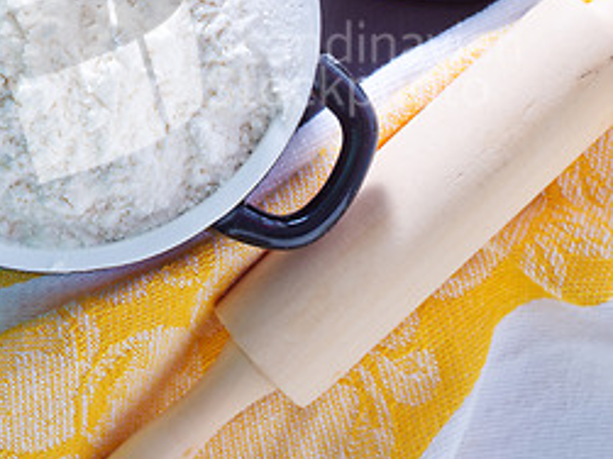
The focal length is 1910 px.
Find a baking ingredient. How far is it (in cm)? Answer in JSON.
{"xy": [72, 15], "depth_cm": 40.5}
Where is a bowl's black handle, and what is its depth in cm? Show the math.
Pixel: (335, 181)
Opposite edges: (269, 247), (365, 93)
Apparent size = sqrt((365 - 269)**2 + (247 - 93)**2) = 181 px
Actual size ~ 4.0 cm
Depth = focal length * actual size / apparent size = 1910 * 4.0 / 181 = 42.2 cm
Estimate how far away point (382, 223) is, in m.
0.444
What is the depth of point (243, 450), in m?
0.488
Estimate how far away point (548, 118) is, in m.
0.443
